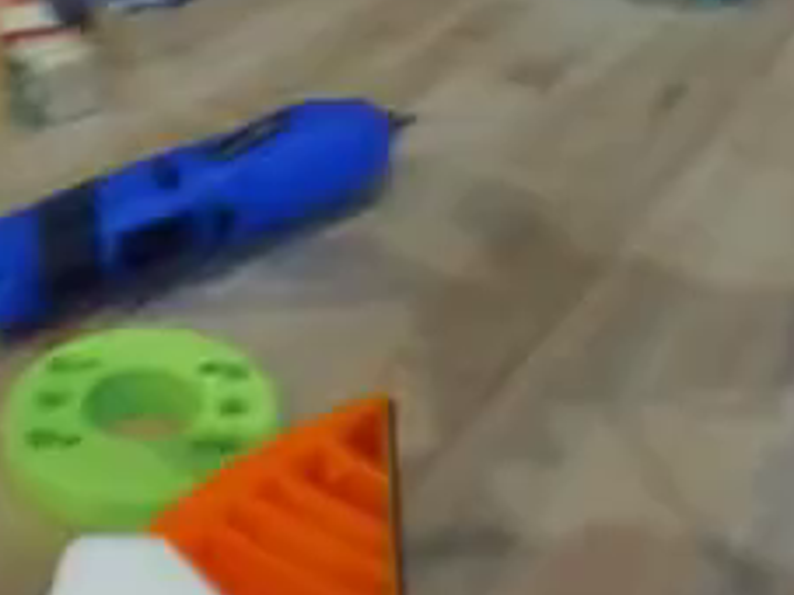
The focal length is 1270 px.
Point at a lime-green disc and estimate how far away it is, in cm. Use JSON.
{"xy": [141, 404], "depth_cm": 43.0}
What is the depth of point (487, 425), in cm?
44.8
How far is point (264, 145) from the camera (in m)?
0.513
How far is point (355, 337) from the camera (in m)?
0.483
